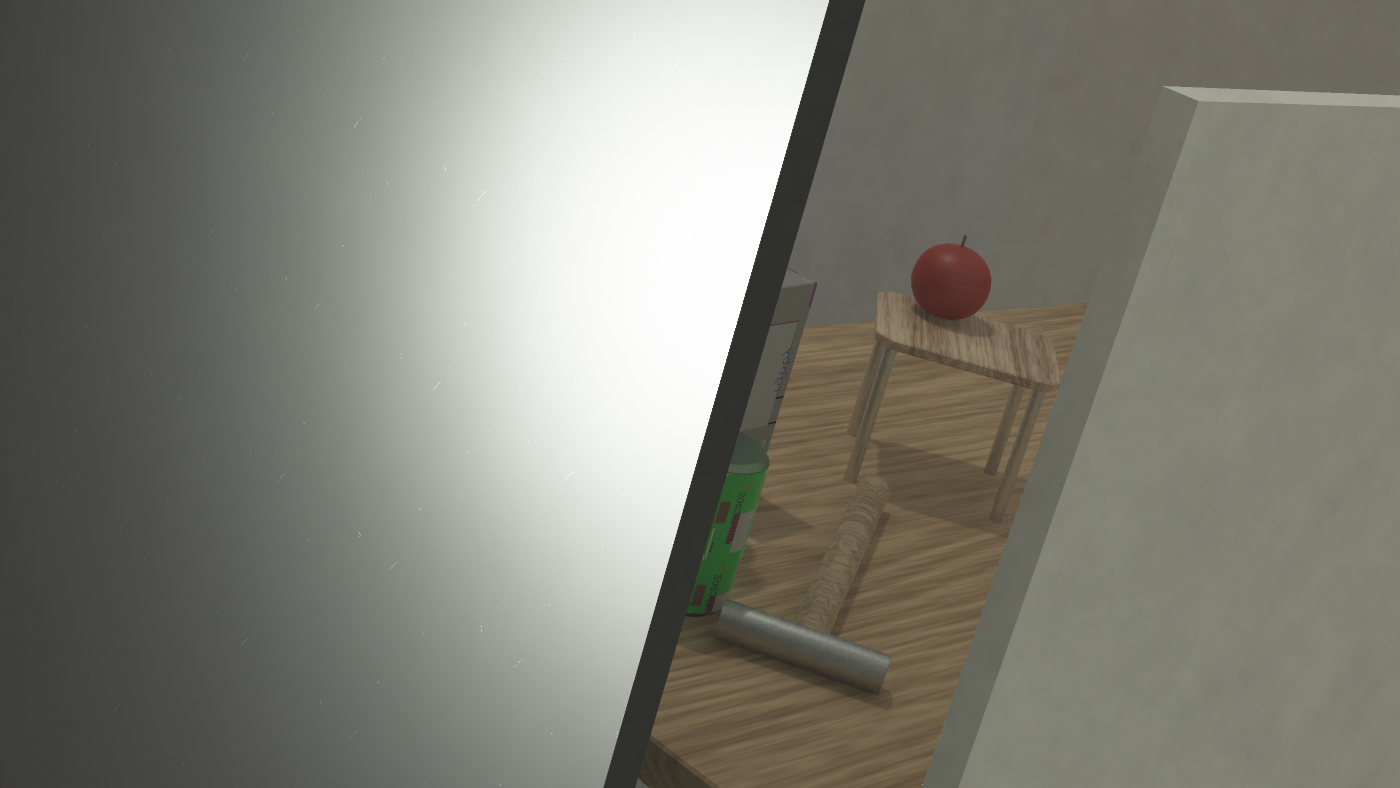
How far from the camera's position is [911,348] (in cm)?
170.3

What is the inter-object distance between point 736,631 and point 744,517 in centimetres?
7.3

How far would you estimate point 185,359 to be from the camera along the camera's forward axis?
1098mm

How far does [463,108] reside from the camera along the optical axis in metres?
0.944

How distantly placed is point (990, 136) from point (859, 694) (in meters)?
1.463

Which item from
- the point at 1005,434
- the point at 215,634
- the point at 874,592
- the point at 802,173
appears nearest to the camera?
the point at 802,173

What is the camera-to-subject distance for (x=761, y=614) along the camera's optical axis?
1.427 meters

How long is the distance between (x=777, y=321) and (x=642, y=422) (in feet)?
2.373

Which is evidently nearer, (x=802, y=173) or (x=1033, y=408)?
(x=802, y=173)

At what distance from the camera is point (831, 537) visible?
5.384ft

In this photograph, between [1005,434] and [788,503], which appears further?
[1005,434]

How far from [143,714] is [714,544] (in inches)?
16.36

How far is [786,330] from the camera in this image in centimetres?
161.7

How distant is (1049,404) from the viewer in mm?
2062

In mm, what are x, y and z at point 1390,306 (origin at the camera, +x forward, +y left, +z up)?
(1249, -382, 48)

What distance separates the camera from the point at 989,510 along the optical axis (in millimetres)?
1774

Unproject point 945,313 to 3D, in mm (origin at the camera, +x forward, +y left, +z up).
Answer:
(1769, -192, 63)
